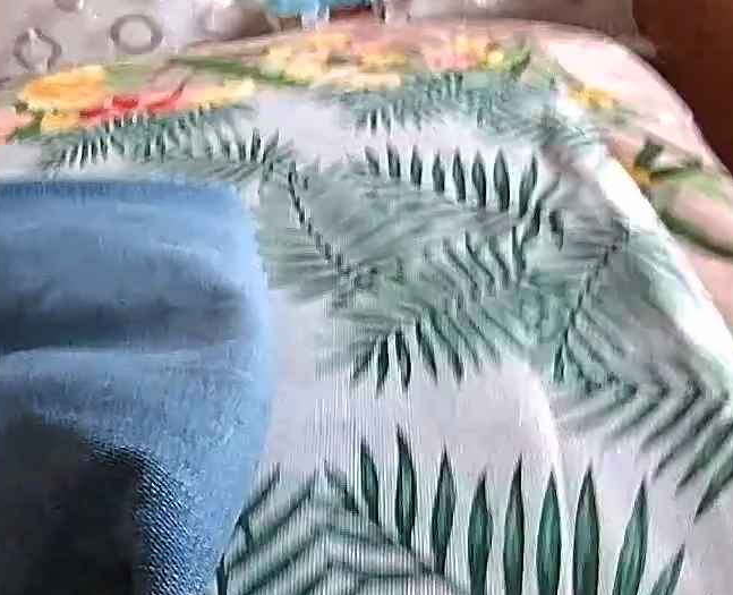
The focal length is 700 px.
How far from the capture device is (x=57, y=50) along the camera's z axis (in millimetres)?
1927

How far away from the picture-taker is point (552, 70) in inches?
48.70

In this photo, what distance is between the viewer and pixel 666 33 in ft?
5.714

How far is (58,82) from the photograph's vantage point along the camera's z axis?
1402 mm

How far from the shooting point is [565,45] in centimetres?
135.9

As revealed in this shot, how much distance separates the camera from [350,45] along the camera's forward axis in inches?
54.51

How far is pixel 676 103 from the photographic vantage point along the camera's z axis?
1211 millimetres

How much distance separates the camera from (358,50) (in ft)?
4.453

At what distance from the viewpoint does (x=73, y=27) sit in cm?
189.2
